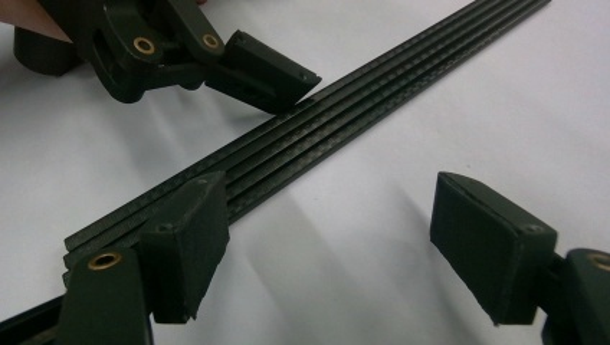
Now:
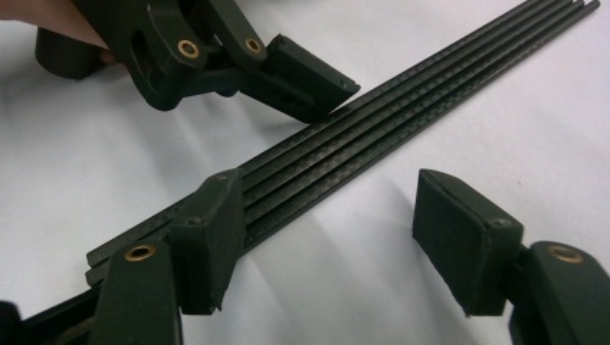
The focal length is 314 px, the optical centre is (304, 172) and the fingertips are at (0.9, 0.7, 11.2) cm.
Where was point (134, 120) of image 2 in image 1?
[111, 113]
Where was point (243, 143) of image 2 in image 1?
[214, 133]
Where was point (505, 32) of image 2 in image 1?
[464, 24]
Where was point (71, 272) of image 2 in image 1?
[50, 257]
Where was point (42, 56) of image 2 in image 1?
[21, 54]
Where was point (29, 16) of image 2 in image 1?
[4, 15]
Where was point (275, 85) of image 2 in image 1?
[235, 78]
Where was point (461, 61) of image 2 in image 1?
[421, 52]
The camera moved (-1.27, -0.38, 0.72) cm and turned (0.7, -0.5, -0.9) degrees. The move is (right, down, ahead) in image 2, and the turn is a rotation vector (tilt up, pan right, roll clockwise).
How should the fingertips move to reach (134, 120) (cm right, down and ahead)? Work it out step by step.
Match in image 1: (111, 113)
Lens distortion: small
Corrected for the turn = (111, 113) rotated by (-0.7, 0.5, 0.9) degrees = (116, 114)
Shift in x = 116 - 134 = -18 px
Pixels from centre = 116 - 304 = -188 px
Depth = (focal length * move right - pixels from centre * move ahead) / shift = (314 * (-1.27) - (-188) * 0.72) / (-18) = (-398.78 - (-135.36)) / (-18) = -263.42 / (-18) = 14.6 cm
Right of the camera = (x - centre x) * depth / focal length = (134 - 304) * 14.6 / 314 = -7.9 cm
Down from the camera = (y - centre y) * depth / focal length = (120 - 172) * 14.6 / 314 = -2.4 cm
Offset = (right, down, depth) - fingertips = (-7.9, -2.4, 14.6) - (0.9, 0.7, 11.2) = (-8.8, -3.1, 3.4) cm
Would the fingertips close on that exact spot? no
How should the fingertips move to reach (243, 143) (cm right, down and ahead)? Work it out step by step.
Match in image 1: (214, 133)
Lens distortion: small
Corrected for the turn = (214, 133) rotated by (-0.7, 0.5, 0.9) degrees = (218, 136)
Shift in x = 218 - 243 = -25 px
Pixels from centre = 218 - 304 = -86 px
Depth = (focal length * move right - pixels from centre * move ahead) / shift = (314 * (-1.27) - (-86) * 0.72) / (-25) = (-398.78 - (-61.92)) / (-25) = -336.86 / (-25) = 13.5 cm
Right of the camera = (x - centre x) * depth / focal length = (243 - 304) * 13.5 / 314 = -2.6 cm
Down from the camera = (y - centre y) * depth / focal length = (143 - 172) * 13.5 / 314 = -1.2 cm
Offset = (right, down, depth) - fingertips = (-2.6, -1.2, 13.5) - (0.9, 0.7, 11.2) = (-3.5, -1.9, 2.3) cm
Would the fingertips close on that exact spot? no
